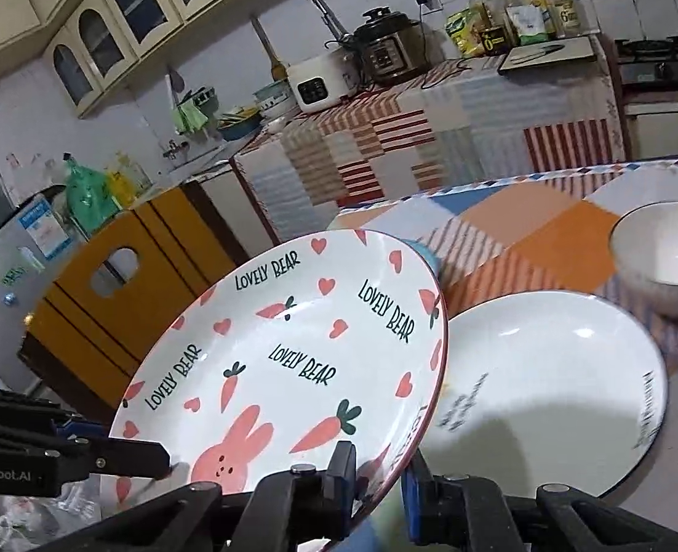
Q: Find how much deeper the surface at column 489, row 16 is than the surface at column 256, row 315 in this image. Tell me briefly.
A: 105 cm.
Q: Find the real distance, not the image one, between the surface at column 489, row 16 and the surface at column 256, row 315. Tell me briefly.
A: About 148 cm.
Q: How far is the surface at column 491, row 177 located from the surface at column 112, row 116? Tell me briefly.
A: Estimated: 202 cm.
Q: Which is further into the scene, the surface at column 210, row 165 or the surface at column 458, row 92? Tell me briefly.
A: The surface at column 210, row 165 is deeper.
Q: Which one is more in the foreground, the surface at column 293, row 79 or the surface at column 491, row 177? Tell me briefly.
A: It looks like the surface at column 491, row 177 is nearer.
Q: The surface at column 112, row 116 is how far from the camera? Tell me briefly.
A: Somewhere near 222 cm.
